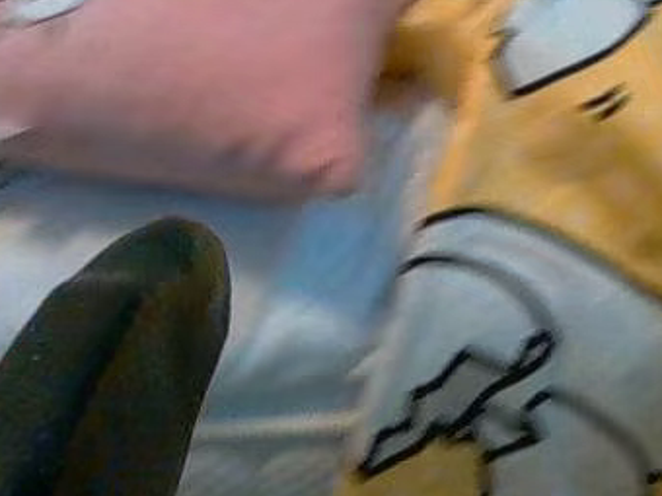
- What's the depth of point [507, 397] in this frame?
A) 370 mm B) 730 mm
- A
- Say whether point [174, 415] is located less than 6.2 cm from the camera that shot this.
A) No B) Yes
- A
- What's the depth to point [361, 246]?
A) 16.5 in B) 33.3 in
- A
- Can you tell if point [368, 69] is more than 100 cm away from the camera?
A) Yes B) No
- B
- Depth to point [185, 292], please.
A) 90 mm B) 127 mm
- A
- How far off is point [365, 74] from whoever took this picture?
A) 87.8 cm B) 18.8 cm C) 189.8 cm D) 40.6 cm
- D
